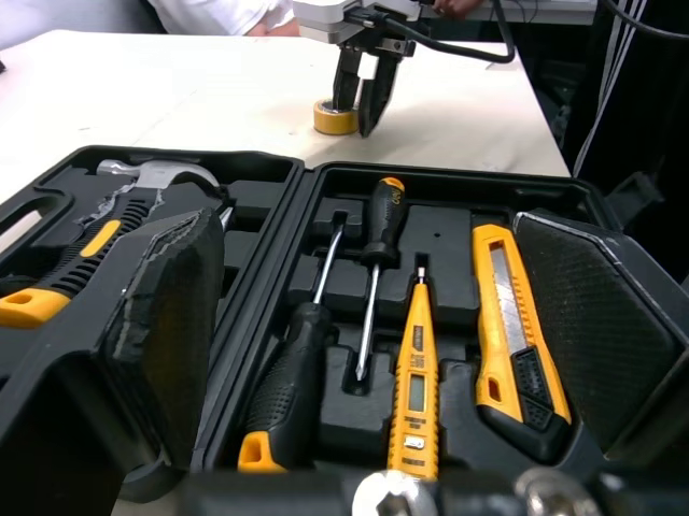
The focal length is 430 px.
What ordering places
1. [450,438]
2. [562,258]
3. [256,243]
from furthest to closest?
[256,243]
[450,438]
[562,258]

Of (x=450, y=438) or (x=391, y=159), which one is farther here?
(x=391, y=159)

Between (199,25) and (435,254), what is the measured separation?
3.283 feet

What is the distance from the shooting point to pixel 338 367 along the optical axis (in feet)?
0.612

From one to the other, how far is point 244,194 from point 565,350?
0.771 ft

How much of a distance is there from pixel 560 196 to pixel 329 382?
188 mm

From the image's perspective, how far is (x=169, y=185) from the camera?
286mm

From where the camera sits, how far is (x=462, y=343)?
0.682ft

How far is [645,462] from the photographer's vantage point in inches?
2.44

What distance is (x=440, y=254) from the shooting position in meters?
0.240

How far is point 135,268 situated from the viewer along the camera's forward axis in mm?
64

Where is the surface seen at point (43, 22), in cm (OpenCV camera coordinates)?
(-54.7, -42.9, 75.8)

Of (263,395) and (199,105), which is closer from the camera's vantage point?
(263,395)

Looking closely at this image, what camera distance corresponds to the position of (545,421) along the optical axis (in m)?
0.162

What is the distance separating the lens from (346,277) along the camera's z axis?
0.227 metres

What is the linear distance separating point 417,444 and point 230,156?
229 millimetres

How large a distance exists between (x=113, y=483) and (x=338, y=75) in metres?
0.377

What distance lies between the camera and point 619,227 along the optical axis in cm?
23.4

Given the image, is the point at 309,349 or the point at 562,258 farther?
the point at 309,349

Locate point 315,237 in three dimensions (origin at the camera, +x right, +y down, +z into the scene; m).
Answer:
(-0.018, -0.013, 0.257)

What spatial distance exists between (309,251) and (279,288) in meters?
0.045

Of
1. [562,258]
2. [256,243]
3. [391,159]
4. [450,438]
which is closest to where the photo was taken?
[562,258]

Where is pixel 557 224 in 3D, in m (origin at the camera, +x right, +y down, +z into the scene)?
(0.041, -0.007, 0.082)
